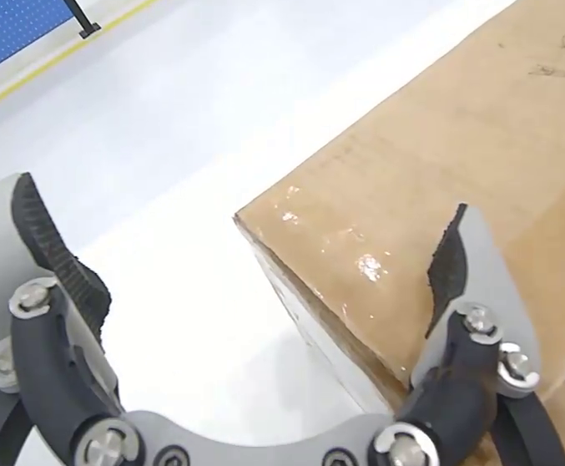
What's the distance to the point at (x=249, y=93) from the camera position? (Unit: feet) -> 5.3 feet
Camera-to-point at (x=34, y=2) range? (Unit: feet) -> 6.9 feet
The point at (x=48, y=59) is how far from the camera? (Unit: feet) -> 7.5 feet
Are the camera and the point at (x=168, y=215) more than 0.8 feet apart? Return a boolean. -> true
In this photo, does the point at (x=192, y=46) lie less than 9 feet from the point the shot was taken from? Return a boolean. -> true
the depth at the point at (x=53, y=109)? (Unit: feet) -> 6.4 feet
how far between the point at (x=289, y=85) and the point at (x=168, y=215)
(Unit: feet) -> 4.0 feet
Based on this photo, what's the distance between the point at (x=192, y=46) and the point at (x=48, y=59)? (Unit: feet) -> 3.6 feet
